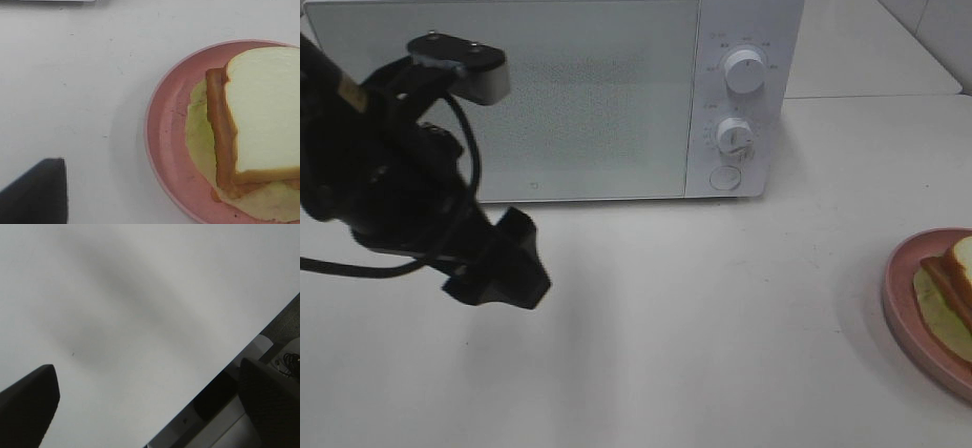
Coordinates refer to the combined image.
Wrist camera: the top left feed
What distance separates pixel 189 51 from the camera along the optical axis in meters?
0.482

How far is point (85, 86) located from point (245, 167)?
20.1 centimetres

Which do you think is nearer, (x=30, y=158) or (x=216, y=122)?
(x=216, y=122)

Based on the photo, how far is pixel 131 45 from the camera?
0.495 meters

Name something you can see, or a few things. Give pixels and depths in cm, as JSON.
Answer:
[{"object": "sandwich", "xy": [284, 116], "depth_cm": 35.9}, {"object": "round pink plate", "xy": [167, 135], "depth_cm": 40.3}]

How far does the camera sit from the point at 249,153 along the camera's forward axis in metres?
0.342

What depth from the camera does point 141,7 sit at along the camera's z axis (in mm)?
533

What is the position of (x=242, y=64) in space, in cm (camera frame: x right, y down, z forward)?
(8.5, -4.3, 39.7)

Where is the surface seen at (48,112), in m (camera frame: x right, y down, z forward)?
(-0.099, 0.000, 0.446)

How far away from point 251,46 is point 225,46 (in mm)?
28

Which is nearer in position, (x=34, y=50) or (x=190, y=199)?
(x=190, y=199)

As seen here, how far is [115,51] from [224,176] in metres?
0.209

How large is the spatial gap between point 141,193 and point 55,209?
275mm

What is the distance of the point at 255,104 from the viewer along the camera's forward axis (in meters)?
0.370

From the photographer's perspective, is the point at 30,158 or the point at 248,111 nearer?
the point at 248,111

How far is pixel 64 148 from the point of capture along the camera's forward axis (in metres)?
0.419

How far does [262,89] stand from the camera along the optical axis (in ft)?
1.242

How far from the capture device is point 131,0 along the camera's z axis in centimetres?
54.3
